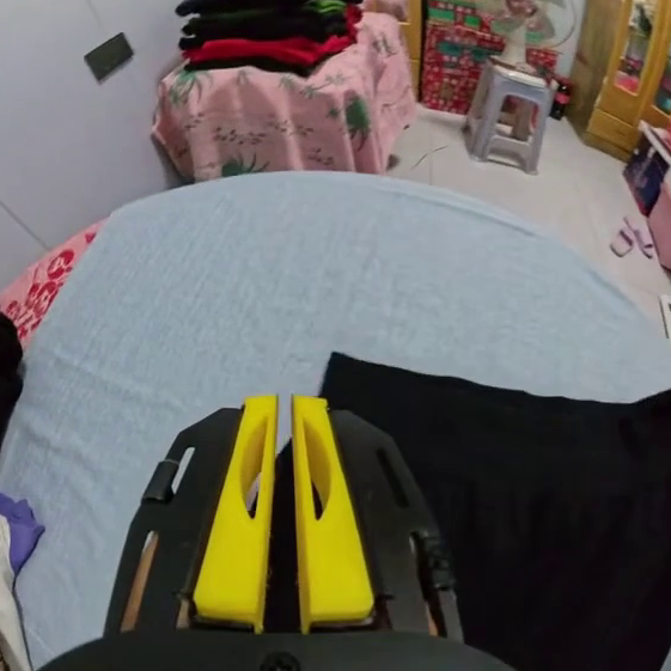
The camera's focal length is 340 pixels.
Say the depth of point 475,414. Give it in mm. Reply in plain English. I'd estimate 265 mm.
How far does point 542,408 lie from the point of view of this shot? Give it in mm. Reply in plain English. Around 267 mm.
Point 475,414 is how far from point 275,388? Give it in mm. Reply in plain English. My estimate is 171 mm.
